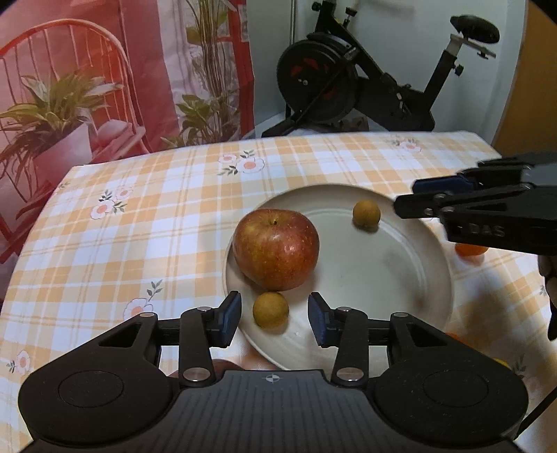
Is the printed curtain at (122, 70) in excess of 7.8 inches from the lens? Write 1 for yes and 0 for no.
1
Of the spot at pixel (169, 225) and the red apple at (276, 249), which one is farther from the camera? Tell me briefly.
The spot at pixel (169, 225), I'd say.
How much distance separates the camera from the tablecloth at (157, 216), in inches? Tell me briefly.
11.2 inches, roughly.
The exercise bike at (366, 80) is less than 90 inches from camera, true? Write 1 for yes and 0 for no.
1
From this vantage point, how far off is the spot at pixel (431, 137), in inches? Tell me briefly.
The depth is 16.0 inches.
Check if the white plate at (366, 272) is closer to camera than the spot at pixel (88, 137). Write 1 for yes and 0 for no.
1
